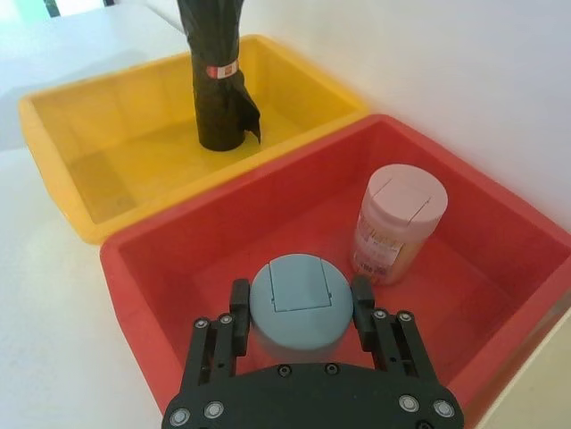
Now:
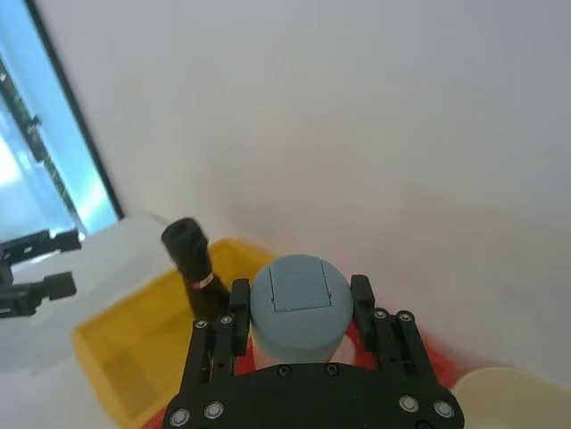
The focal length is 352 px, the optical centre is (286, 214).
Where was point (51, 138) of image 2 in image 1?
out of view
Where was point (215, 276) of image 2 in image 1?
[238, 71]
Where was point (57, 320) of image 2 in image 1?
[11, 101]
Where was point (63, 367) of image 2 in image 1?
[14, 156]
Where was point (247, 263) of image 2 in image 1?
[283, 73]
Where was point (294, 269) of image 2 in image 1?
moved
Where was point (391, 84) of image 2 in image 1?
out of view
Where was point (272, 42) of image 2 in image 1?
out of view
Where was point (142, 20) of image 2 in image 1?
out of view
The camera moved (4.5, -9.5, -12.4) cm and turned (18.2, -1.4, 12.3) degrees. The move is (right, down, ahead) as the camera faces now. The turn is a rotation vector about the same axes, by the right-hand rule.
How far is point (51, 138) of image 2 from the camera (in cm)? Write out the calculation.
Match in image 1: out of view, so can't triangulate
Estimated depth ~ 131.1 cm
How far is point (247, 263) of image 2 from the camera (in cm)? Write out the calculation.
Match in image 1: (283, 73)
Lens distortion: small
With the camera's turn undone = (283, 73) rotated by (-18.2, 1.4, -12.3) degrees = (275, 194)
Parallax in y = 194 - 263 = -69 px
Pixels from centre = 194 - 214 = -20 px
Depth = (focal length * move down - pixels from centre * move ahead) / parallax = (352 * (-9.5) - (-20) * (-12.4)) / (-69) = (-3344 - 248) / (-69) = -3592 / (-69) = 52.1 cm
